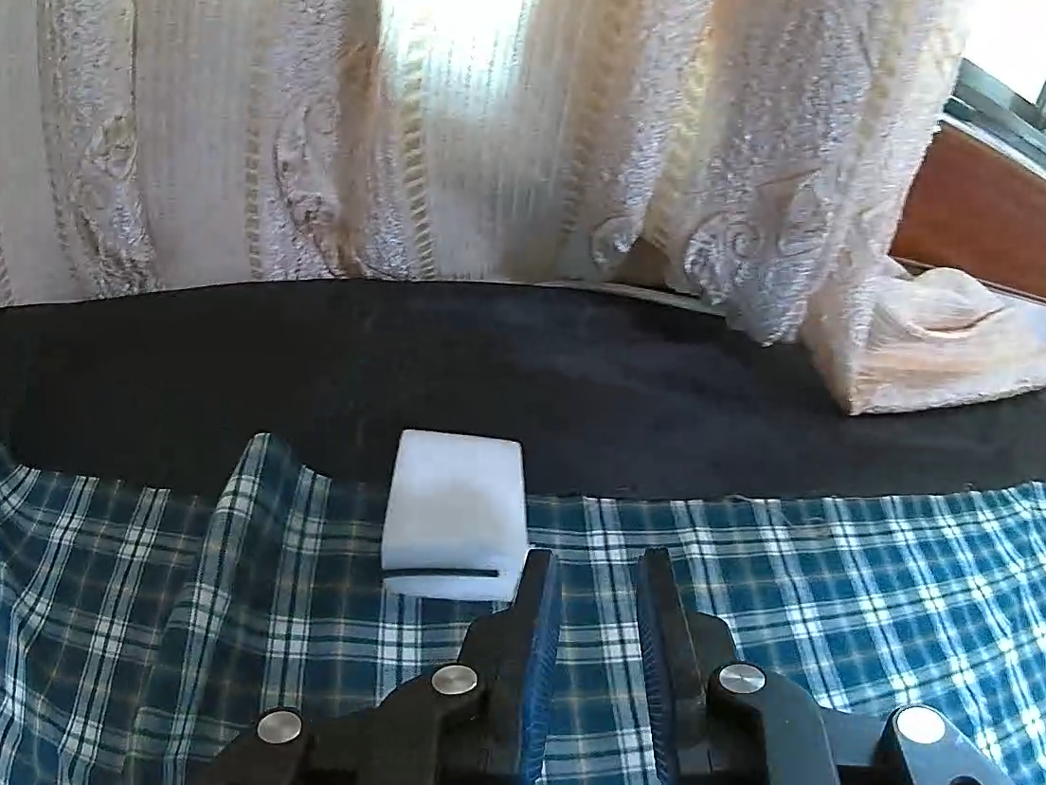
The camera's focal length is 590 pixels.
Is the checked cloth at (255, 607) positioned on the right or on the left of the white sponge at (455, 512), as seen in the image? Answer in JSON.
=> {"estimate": "left"}
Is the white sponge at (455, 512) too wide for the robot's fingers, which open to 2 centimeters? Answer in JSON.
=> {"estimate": true}
